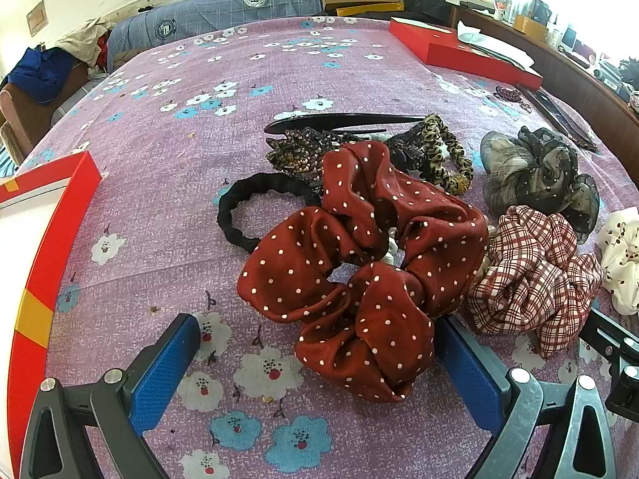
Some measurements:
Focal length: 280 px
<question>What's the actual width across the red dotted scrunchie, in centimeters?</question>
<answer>6.6cm</answer>
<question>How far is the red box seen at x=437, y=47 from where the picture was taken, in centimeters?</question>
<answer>29.5cm</answer>
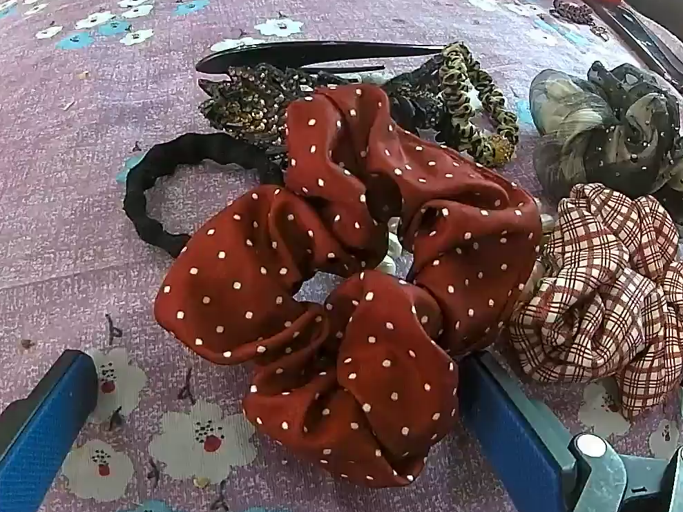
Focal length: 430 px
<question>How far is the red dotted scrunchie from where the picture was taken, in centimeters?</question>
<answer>8.3cm</answer>
